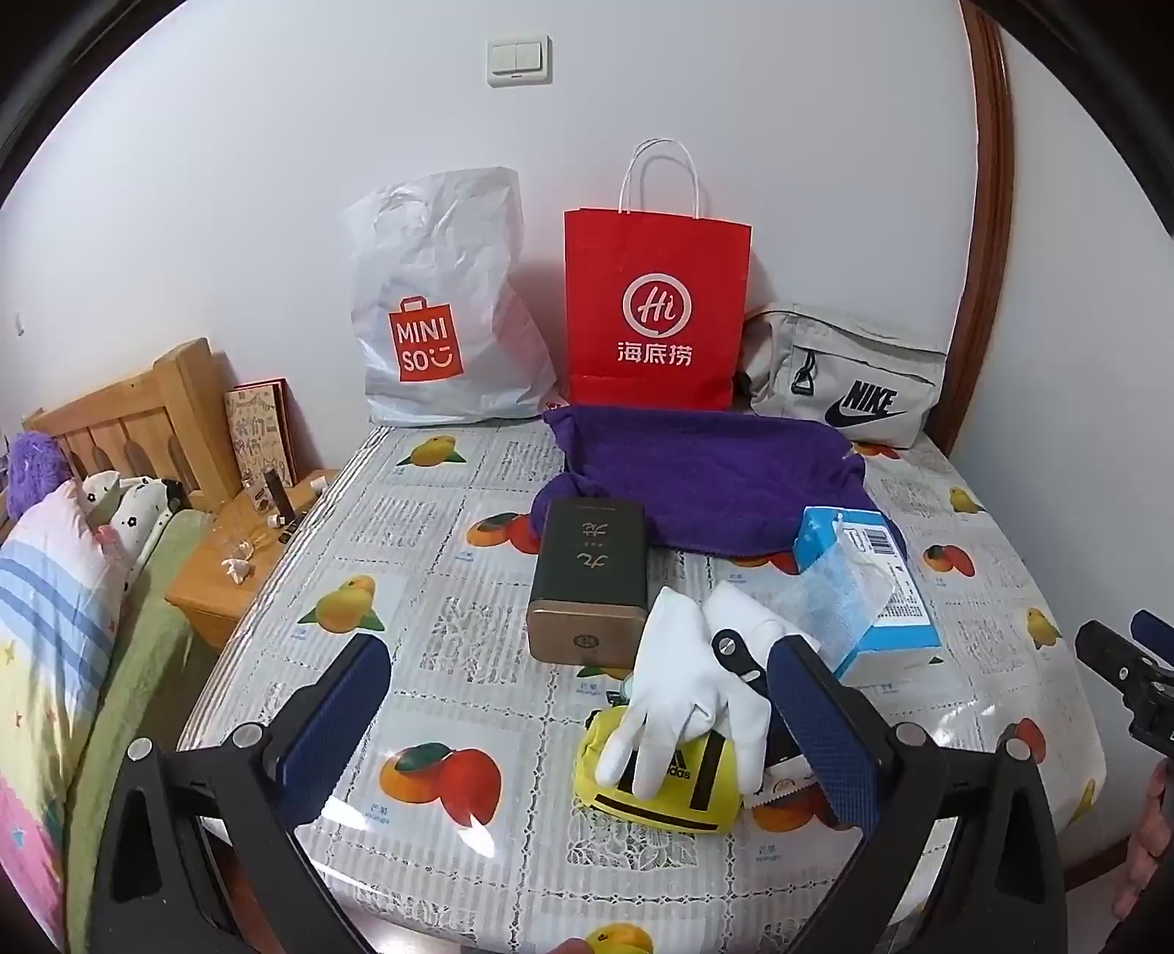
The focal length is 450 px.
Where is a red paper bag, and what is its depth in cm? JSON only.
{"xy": [654, 286], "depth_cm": 50.0}
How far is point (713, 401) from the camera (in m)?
0.59
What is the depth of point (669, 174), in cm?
50.1
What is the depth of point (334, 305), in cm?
63.0
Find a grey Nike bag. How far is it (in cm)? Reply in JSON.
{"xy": [866, 379], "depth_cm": 52.3}
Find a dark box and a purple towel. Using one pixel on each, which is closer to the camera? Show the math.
Dark box: at (588, 597), depth ≈ 29.2 cm
Purple towel: at (719, 481), depth ≈ 48.7 cm
Compare the depths: 29.2 < 48.7
Answer: dark box
